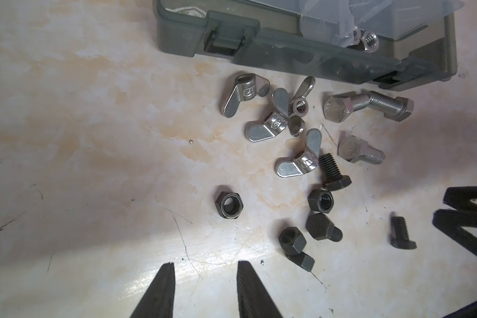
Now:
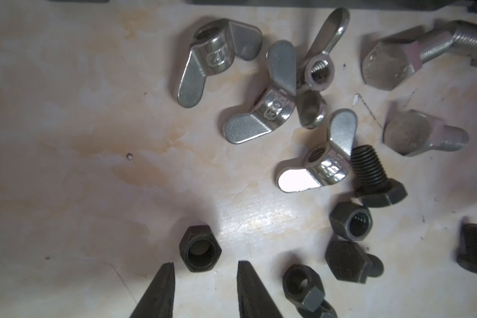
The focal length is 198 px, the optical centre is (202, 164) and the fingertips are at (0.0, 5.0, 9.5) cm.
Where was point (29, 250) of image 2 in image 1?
[122, 193]
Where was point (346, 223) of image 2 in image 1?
[318, 200]
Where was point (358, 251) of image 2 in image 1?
[326, 217]
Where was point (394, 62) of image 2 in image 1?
[339, 107]
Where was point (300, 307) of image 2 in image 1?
[290, 254]
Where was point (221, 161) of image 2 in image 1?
[243, 152]
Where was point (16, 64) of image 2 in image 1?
[137, 80]
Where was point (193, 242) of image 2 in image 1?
[227, 197]
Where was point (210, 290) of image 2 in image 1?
[232, 239]
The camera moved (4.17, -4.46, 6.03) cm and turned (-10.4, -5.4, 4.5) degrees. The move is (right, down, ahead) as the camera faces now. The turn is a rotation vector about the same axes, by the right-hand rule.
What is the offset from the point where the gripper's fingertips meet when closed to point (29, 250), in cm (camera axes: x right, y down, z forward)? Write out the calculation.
Same point in image 1: (122, 193)
Lens distortion: small
With the camera's turn undone = (122, 193) rotated by (10.4, 5.4, -4.5) degrees = (145, 162)
Parallax in x = 145 − 29 = 116 px
Pixels from centre = 145 − 202 = -57 px
Depth = (focal length × move right − pixels from centre × move ahead) / parallax = (198 × 4.17 − (-57) × 6.03) / 116 = (825.66 − (-343.71)) / 116 = 1169.37 / 116 = 10.1 cm
Right of the camera ≈ -8.9 cm
Down from the camera ≈ 4.1 cm
Offset = (right, down, depth) − fingertips = (-8.9, 4.1, 10.1) − (0.0, 5.0, 9.5) = (-8.9, -0.9, 0.6) cm
Is that point where the fingertips would close? no
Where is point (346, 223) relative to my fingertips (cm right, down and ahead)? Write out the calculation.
Same point in image 1: (318, 200)
Lens distortion: small
With the camera's turn undone = (318, 200) rotated by (10.4, 5.4, -4.5) degrees = (344, 154)
Parallax in y = 154 − 223 = -69 px
Pixels from centre = 154 − 164 = -10 px
Depth = (focal length × move down − pixels from centre × move ahead) / parallax = (198 × (-4.46) − (-10) × 6.03) / (-69) = (-883.08 − (-60.3)) / (-69) = -822.78 / (-69) = 11.9 cm
Right of the camera ≈ 8.7 cm
Down from the camera ≈ 3.3 cm
Offset = (right, down, depth) − fingertips = (8.7, 3.3, 11.9) − (0.0, 5.0, 9.5) = (8.7, -1.7, 2.4) cm
Is that point where the fingertips would close? no
